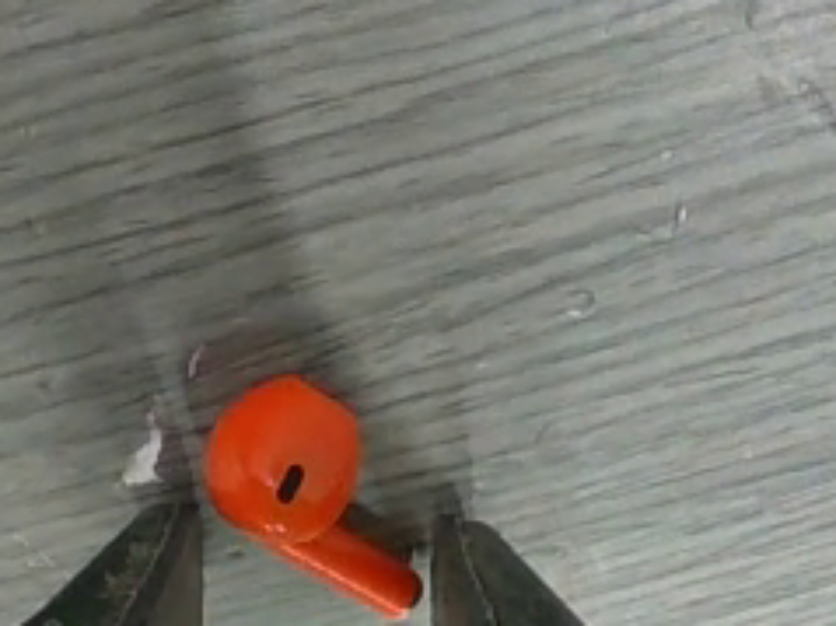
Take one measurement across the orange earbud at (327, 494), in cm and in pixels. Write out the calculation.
Real size ≈ 1.4 cm
Opposite edges: (288, 558), (358, 446)
Apparent size = √((358 - 288)² + (558 - 446)²) = 132 px
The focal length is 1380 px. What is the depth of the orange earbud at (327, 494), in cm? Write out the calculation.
Depth = focal length × real size / apparent size = 1380 × 1.4 / 132 = 14.6 cm
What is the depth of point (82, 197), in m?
0.13
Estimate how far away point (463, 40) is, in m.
0.13
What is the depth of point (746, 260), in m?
0.14
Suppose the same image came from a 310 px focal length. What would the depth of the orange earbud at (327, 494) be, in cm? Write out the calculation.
Depth = focal length × real size / apparent size = 310 × 1.4 / 132 = 3.3 cm
